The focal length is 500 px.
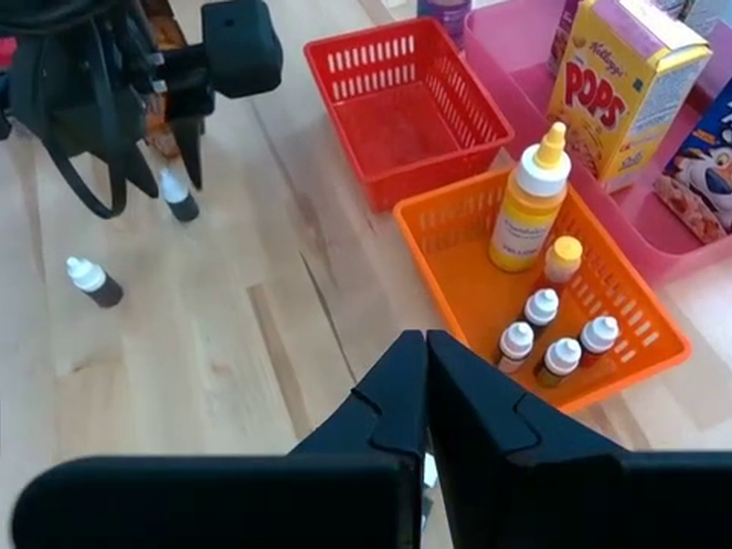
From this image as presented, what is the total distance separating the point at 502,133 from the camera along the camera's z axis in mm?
343

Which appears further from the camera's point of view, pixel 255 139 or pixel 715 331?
pixel 255 139

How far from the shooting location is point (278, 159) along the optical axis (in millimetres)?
409

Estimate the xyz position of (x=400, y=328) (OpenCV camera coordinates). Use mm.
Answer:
(23, 36, 330)

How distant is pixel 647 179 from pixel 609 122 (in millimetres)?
88

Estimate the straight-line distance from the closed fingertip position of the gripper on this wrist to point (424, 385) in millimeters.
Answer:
29

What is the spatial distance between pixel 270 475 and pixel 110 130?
24.6cm

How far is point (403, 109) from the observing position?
0.43 m

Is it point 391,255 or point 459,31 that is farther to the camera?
point 459,31

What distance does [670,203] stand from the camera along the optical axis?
14.00 inches

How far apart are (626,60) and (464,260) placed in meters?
0.16

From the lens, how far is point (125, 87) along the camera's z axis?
9.37 inches

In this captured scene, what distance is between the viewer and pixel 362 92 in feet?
1.43

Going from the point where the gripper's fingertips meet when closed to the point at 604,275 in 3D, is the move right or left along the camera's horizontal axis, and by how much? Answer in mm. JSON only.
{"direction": "right", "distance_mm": 130}

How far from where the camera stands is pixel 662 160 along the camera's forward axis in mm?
378

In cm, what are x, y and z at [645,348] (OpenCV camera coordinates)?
(16.1, 4.2, 27.6)

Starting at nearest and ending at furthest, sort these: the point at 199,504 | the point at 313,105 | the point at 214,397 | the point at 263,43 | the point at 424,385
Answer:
the point at 199,504 → the point at 424,385 → the point at 263,43 → the point at 214,397 → the point at 313,105

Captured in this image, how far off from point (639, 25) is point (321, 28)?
12.37 inches

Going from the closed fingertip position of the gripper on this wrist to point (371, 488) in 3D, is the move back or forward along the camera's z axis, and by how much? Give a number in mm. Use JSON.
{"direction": "back", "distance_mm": 75}

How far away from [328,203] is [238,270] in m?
0.09

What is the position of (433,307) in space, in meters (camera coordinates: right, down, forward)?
(0.046, 0.022, 0.336)

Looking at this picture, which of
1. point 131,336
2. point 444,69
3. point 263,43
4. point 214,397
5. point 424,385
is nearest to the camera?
point 424,385

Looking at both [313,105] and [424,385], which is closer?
[424,385]

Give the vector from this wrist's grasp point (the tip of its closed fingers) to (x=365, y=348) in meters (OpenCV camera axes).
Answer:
(-0.015, 0.030, 0.216)

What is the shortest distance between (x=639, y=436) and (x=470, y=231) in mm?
167

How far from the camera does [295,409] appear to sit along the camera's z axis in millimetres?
307

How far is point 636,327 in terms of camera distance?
0.28 meters
